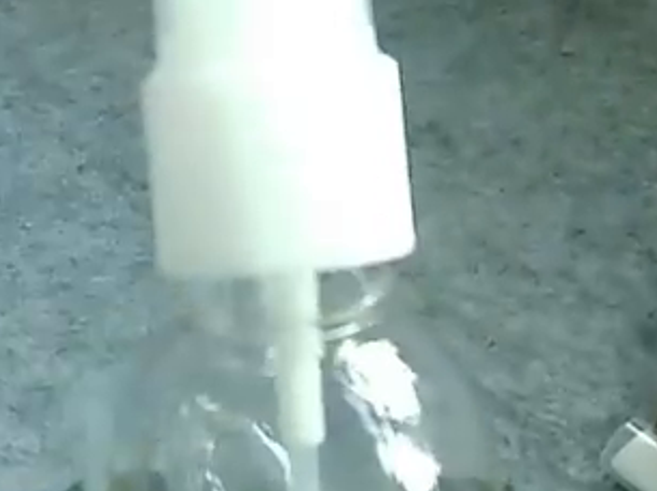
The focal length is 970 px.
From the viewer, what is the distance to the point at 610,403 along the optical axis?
0.274 meters

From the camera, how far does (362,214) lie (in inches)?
4.29

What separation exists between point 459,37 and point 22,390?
233mm

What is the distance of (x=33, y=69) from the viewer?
0.416 m

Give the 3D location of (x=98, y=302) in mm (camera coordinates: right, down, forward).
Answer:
(-75, 19, 314)

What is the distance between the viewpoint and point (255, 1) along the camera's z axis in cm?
10.6

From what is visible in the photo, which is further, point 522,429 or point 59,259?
point 59,259

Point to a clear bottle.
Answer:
[362,433]

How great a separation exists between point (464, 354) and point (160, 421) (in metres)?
0.189

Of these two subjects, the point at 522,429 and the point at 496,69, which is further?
the point at 496,69

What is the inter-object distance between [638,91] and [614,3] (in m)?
0.066

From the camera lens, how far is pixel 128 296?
1.037 feet

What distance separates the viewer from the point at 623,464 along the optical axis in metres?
0.247

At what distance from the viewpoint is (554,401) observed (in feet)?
0.904

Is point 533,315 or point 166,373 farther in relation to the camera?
point 533,315

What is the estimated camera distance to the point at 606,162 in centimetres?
35.1

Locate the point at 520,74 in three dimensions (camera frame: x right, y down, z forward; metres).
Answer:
(0.077, -0.068, 0.394)

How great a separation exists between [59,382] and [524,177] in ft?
0.570
